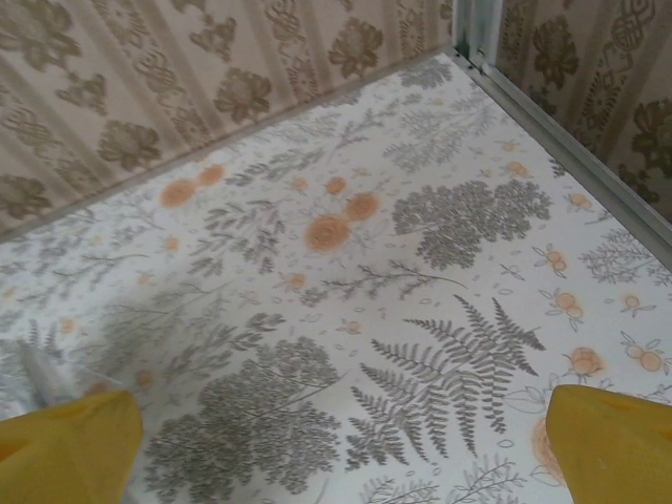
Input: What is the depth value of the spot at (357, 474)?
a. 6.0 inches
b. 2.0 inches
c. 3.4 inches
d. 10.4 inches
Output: d. 10.4 inches
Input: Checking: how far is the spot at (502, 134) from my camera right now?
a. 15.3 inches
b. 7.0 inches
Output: a. 15.3 inches
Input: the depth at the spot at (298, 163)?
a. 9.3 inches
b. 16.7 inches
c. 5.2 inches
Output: b. 16.7 inches
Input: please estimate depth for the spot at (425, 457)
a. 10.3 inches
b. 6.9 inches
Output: a. 10.3 inches
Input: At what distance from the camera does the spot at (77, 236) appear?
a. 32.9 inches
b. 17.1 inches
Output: b. 17.1 inches
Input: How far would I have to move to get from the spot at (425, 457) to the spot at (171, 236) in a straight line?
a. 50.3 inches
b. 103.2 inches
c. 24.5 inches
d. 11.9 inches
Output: d. 11.9 inches
